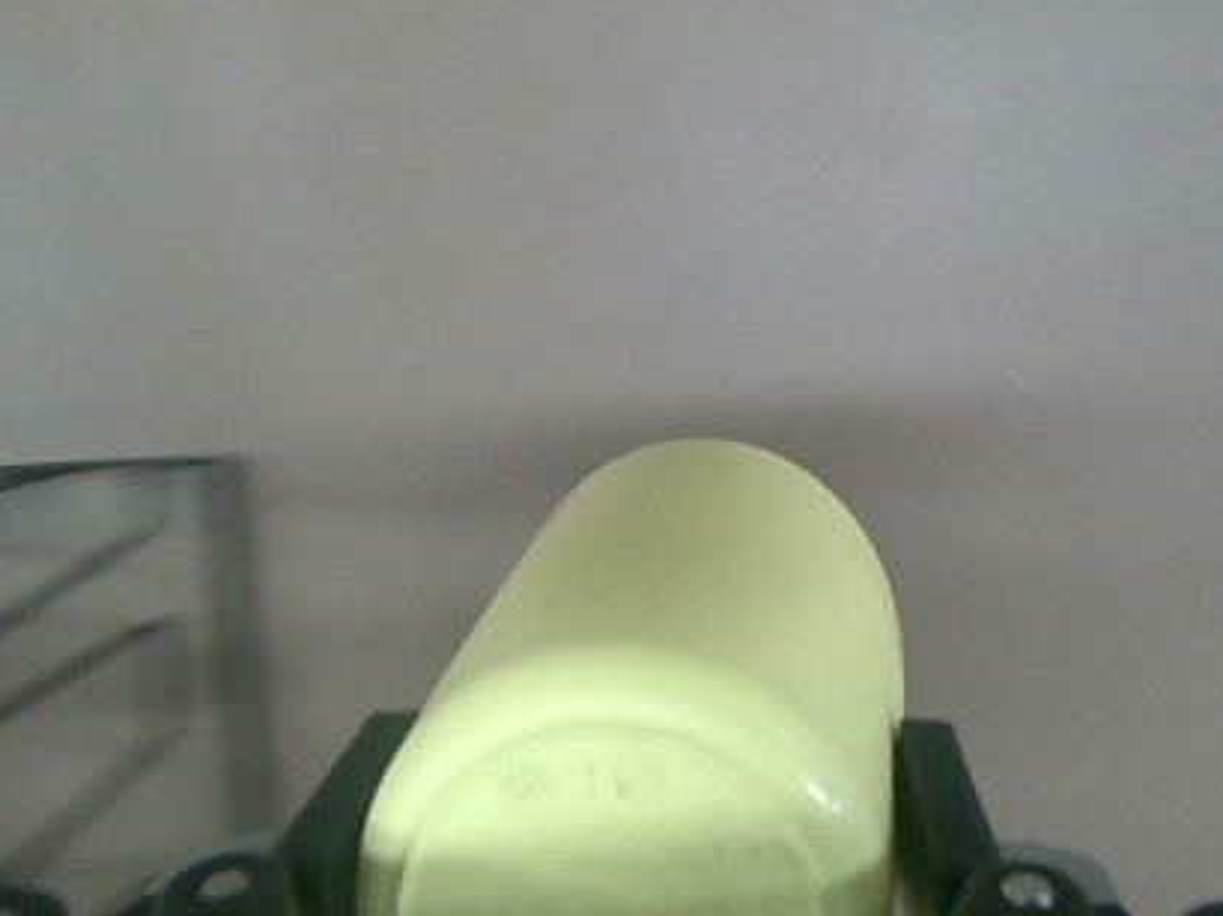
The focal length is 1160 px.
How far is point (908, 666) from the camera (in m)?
0.372
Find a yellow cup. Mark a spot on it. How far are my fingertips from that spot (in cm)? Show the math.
Where the fingertips would meet: pixel (668, 771), depth ≈ 16.4 cm
Yellow cup: pixel (627, 839), depth ≈ 11.9 cm
Ahead = object depth - fingertip depth = 11.9 - 16.4 = -4.5 cm
Right of the fingertips ≈ -0.1 cm
Down from the fingertips ≈ -0.9 cm
Distance = √(ahead² + right² + down²) = √((-4.5)² + (-0.1)² + (-0.9)²) = 4.6 cm
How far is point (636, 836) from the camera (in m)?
0.119
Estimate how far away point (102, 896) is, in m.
0.398
